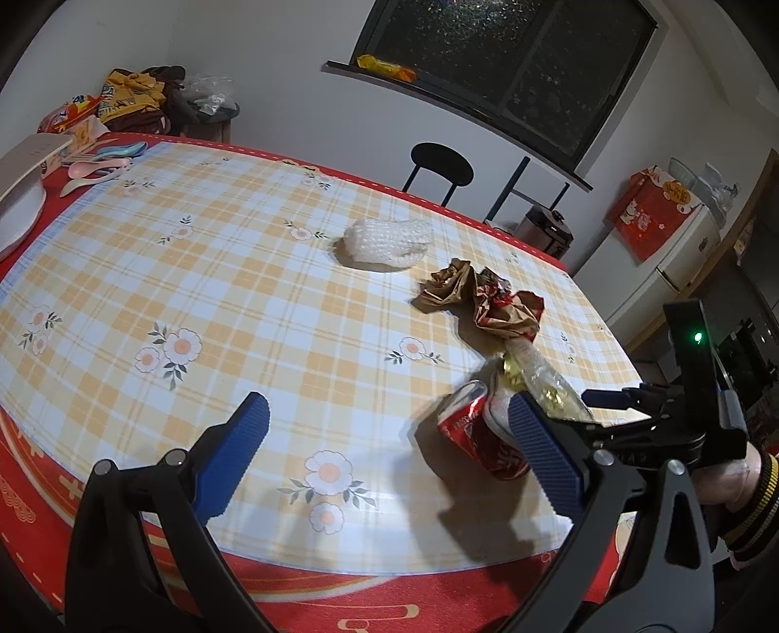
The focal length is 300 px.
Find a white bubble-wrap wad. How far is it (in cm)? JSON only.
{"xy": [398, 245], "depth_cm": 38.0}
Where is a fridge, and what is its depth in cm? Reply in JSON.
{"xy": [628, 291], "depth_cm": 132.6}
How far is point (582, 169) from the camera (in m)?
1.377
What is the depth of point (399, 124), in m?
1.119
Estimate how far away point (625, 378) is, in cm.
43.5
